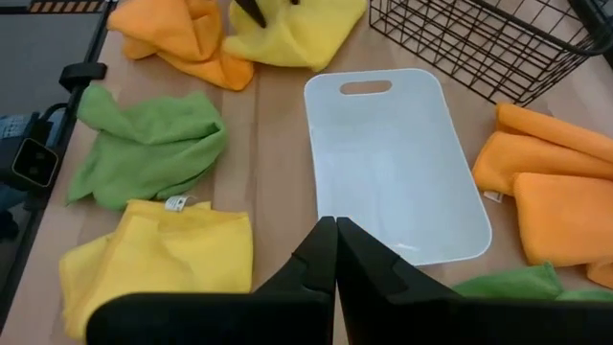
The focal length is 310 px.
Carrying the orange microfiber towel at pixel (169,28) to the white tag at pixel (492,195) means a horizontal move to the right in the frame.
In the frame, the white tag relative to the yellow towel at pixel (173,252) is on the right.
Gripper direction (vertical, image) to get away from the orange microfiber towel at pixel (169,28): down.
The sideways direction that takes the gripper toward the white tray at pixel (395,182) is right.
